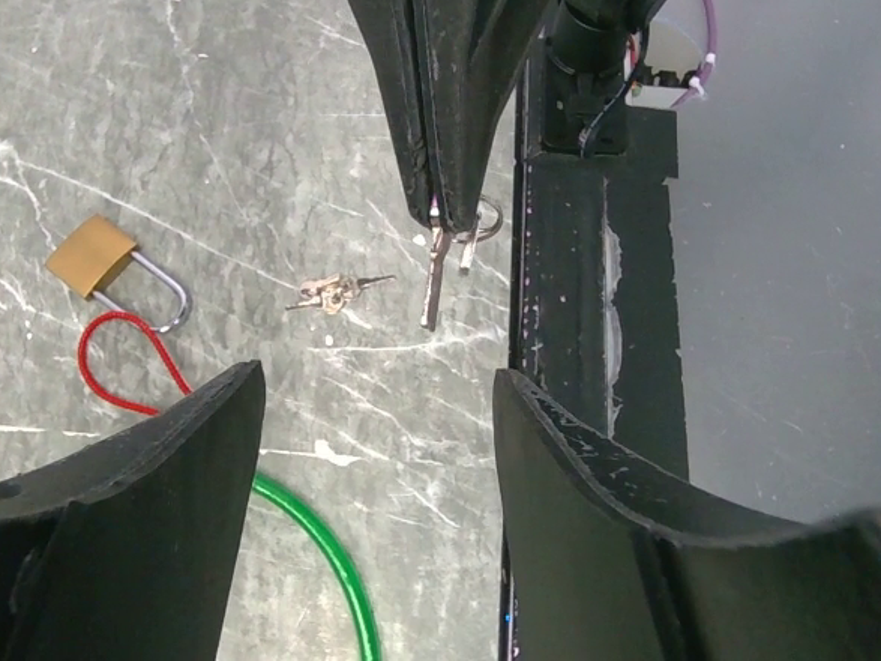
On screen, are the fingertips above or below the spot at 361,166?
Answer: Below.
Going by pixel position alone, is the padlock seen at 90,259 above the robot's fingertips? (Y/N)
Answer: Y.
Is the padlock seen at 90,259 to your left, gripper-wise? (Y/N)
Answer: Y.
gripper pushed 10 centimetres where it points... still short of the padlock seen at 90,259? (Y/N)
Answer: Y.
